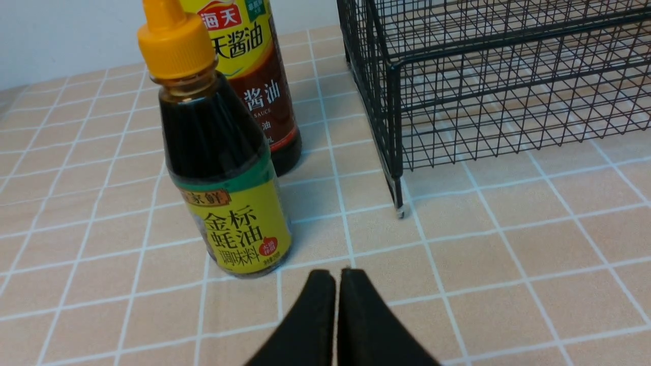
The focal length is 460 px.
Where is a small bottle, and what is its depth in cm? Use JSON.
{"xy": [218, 173], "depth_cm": 23.3}
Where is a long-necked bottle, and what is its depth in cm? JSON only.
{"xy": [254, 76], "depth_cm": 30.2}
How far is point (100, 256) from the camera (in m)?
0.326
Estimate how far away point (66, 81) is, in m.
0.545
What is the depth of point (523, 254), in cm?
28.5
